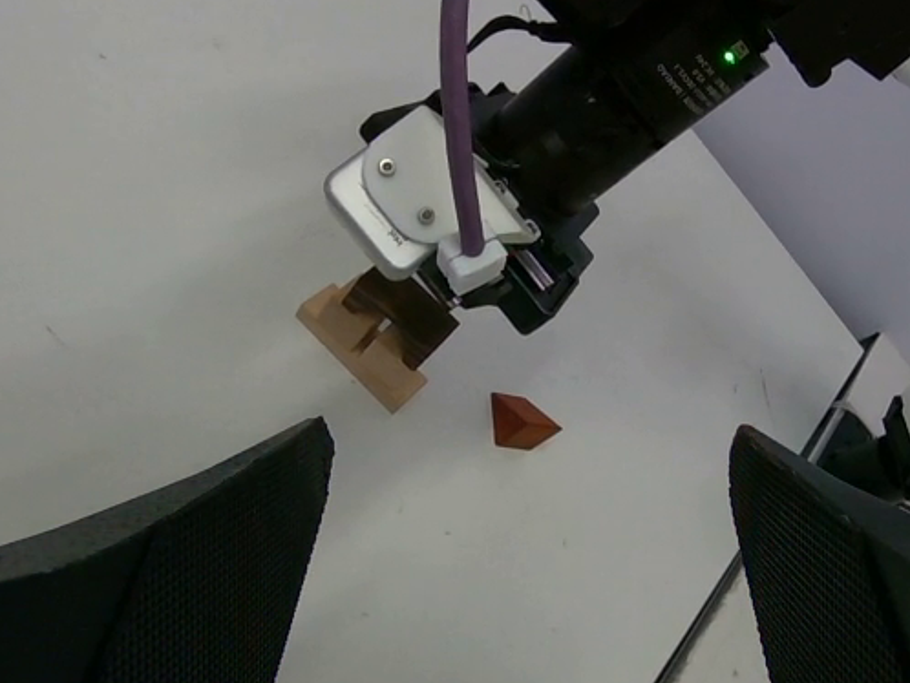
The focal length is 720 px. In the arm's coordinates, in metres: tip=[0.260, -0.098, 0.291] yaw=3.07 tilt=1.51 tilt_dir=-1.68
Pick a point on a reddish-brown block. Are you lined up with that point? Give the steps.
Reddish-brown block: pixel (525, 428)
Going straight down, the gripper lands at: (228, 667)
Offset right in the picture ~ 0.145 m
Offset up in the picture ~ 0.165 m
Picture right, in the arm's axes = (cos(yaw), sin(yaw)) = (cos(3.07), sin(3.07)) = (-0.997, 0.072)
Picture up, in the arm's axes = (-sin(yaw), cos(yaw)) = (-0.072, -0.997)
Move = offset right * picture right + offset up * picture up = 0.145 * (-0.997, 0.072) + 0.165 * (-0.072, -0.997) = (-0.156, -0.154) m
Target = tip + move = (0.260, -0.098) + (-0.156, -0.154) = (0.104, -0.252) m
Length of the move = sqrt((-0.156)**2 + (-0.154)**2) = 0.219 m
Lined up (within 0.02 m)? 0.219 >= 0.02, so no
